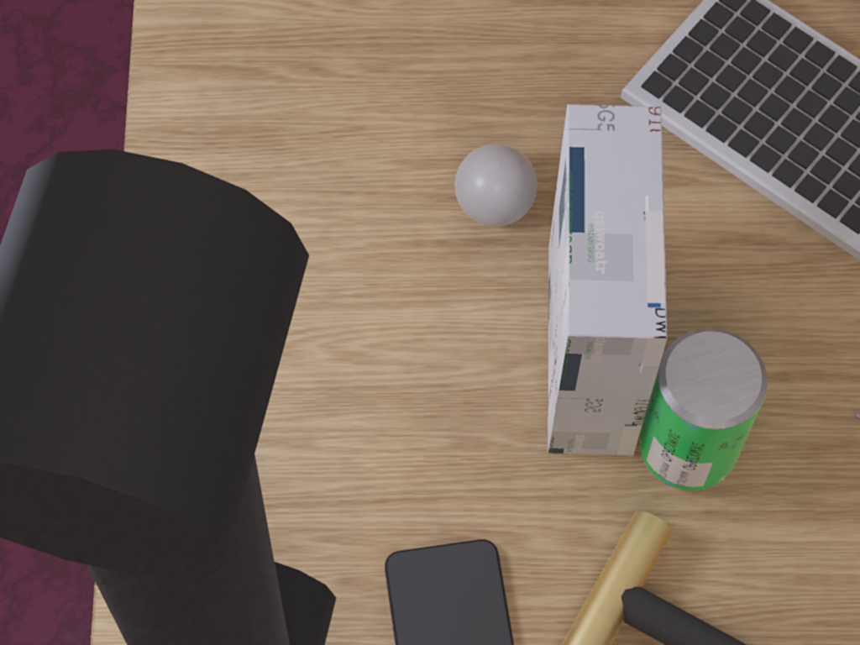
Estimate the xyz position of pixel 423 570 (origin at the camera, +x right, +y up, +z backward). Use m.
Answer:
(-0.004, -0.159, -1.187)

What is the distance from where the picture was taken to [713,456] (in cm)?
115.4

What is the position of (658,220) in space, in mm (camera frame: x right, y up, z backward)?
(134, 60, -1081)

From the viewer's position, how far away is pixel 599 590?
3.824ft

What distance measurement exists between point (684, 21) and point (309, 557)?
48.1 cm

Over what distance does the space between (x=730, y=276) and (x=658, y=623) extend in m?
0.261

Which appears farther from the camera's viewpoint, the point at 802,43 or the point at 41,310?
the point at 802,43

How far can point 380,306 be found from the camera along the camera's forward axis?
4.173ft

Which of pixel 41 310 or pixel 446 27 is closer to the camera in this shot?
pixel 41 310

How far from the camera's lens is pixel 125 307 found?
0.558 meters

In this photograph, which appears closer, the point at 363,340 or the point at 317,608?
the point at 317,608

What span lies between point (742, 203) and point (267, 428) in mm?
369

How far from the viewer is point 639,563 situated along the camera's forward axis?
3.841 feet

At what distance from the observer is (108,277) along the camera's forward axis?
1.845 ft

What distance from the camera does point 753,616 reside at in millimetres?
1183

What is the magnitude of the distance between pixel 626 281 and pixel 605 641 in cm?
23.9

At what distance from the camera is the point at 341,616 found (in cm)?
118.3

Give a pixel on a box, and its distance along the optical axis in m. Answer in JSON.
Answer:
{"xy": [605, 279], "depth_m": 1.066}
